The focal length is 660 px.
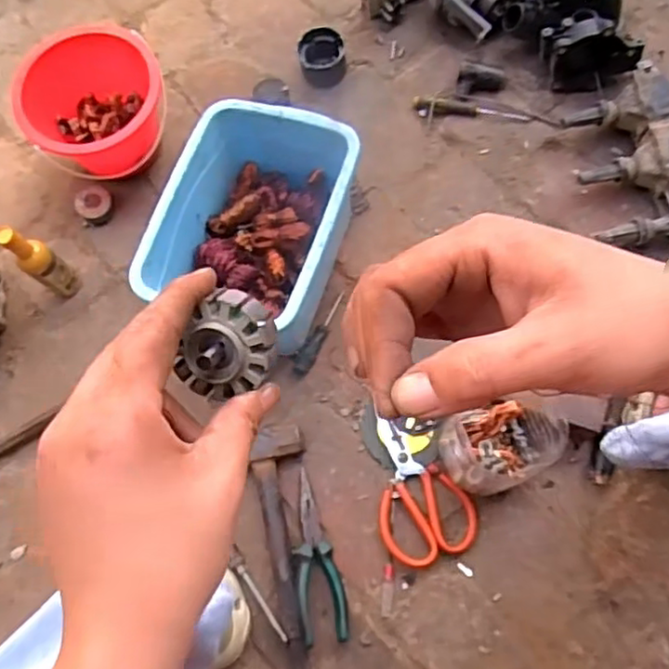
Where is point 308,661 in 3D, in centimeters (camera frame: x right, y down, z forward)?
(-2.9, 35.3, 71.1)

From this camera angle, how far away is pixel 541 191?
84.2 cm

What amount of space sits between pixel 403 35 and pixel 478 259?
0.801 m

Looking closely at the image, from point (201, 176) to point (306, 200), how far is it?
126 millimetres

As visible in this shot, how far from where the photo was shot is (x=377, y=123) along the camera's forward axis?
2.910 feet

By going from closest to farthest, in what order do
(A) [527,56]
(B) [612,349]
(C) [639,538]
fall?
(B) [612,349] → (C) [639,538] → (A) [527,56]

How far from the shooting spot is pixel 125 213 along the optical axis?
0.898 m

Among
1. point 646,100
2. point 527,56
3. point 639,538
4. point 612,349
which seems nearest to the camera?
point 612,349

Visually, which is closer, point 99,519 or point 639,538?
point 99,519

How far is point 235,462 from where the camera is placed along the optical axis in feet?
0.852

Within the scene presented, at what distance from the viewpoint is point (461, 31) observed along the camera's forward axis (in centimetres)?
90.4

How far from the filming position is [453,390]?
21.1 centimetres

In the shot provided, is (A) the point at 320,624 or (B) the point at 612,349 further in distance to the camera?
(A) the point at 320,624

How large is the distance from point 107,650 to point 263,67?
85.4 cm

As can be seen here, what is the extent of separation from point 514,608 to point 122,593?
59.9cm

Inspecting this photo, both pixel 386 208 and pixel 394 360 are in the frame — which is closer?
pixel 394 360

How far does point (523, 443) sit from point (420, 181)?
1.189ft

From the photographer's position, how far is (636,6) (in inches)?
35.08

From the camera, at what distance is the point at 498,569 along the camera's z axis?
2.401 ft

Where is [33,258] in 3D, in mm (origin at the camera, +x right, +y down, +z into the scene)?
(-356, -90, 778)

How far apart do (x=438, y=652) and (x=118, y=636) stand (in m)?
0.568

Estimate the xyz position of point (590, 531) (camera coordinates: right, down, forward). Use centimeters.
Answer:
(28.4, 21.8, 72.9)

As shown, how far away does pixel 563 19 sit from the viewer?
2.747ft
